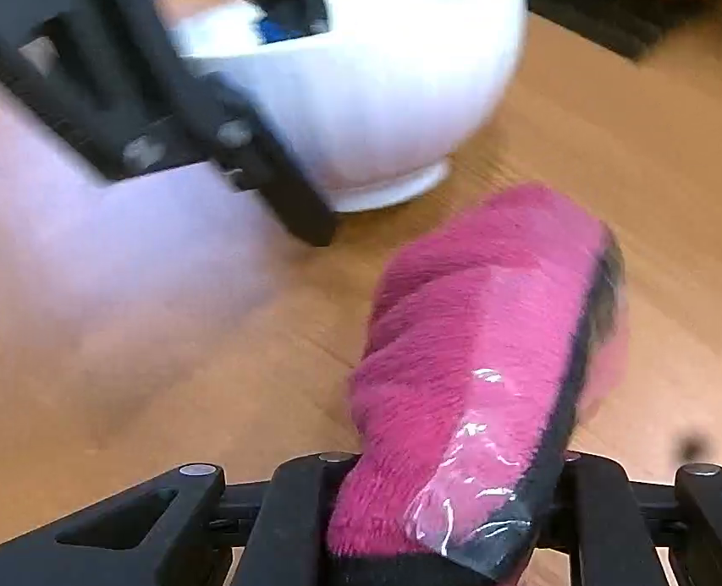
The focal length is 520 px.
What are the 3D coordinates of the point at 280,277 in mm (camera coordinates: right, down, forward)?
(-32, -6, 206)

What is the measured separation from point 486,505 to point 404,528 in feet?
0.044

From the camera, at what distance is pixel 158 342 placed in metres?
0.199

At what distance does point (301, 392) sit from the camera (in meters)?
0.175

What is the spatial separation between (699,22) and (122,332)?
398 millimetres

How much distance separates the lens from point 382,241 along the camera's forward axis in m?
0.206

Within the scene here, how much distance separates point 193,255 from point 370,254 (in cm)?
8.0

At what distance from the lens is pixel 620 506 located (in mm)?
70

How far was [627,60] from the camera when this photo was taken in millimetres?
253

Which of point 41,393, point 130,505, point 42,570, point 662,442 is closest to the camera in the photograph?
point 42,570

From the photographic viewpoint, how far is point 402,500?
7.9 centimetres

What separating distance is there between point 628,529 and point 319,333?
0.449ft

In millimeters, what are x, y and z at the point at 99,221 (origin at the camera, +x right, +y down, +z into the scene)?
(-139, -35, 250)

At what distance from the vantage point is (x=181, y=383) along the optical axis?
186 mm

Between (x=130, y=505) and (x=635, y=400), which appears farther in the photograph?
(x=635, y=400)

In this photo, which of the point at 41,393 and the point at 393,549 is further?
the point at 41,393

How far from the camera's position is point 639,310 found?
0.545ft

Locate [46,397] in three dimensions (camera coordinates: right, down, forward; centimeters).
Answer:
(-13.8, 4.5, 19.3)

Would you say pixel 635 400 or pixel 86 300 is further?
pixel 86 300

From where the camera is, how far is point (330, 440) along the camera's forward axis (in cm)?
16.4

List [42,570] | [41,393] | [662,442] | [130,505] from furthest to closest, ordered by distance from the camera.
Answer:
[41,393]
[662,442]
[130,505]
[42,570]

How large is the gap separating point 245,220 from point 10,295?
0.141 meters

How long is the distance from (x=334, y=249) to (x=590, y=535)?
0.523 feet
